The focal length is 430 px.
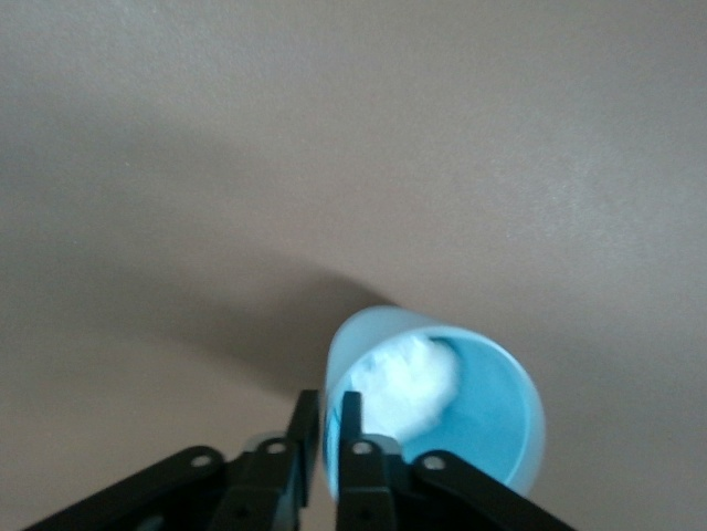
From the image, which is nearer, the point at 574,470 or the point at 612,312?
the point at 612,312

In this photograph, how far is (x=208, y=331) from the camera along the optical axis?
22.5 centimetres

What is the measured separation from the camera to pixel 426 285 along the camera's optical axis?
0.223m

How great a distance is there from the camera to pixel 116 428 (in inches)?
9.29

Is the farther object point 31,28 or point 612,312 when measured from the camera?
point 612,312

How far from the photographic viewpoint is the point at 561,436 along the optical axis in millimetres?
246

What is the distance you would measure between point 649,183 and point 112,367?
29.5 centimetres

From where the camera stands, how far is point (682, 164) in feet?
0.699

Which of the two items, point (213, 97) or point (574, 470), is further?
point (574, 470)

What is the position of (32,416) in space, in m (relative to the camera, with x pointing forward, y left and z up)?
(0.233, 0.178, -0.080)

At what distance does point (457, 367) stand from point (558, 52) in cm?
15.6

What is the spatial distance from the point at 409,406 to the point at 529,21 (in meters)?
0.186

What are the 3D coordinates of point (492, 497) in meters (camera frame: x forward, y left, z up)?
(0.098, -0.031, -0.052)

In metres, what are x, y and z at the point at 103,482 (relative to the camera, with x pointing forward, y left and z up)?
(0.243, 0.145, -0.121)

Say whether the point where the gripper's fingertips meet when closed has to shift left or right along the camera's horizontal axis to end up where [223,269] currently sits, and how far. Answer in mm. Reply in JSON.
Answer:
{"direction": "left", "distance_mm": 58}

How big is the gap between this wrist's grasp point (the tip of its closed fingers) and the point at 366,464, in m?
0.057

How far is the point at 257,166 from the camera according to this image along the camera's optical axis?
20.7 cm

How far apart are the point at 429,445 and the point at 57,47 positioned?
24.7 cm

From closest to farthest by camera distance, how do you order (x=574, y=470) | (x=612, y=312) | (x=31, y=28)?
(x=31, y=28)
(x=612, y=312)
(x=574, y=470)

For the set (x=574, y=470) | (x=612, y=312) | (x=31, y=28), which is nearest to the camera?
(x=31, y=28)

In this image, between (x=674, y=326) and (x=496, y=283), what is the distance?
10.4 cm

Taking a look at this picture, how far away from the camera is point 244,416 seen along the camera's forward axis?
237 millimetres

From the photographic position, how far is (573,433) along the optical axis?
0.246m

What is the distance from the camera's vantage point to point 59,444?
0.777 ft

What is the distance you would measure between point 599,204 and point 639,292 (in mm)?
55

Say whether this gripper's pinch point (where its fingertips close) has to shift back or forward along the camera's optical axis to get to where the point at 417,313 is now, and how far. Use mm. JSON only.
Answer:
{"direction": "forward", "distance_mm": 51}

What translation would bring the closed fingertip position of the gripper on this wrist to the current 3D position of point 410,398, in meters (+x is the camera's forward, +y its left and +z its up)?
(0.033, -0.035, 0.003)
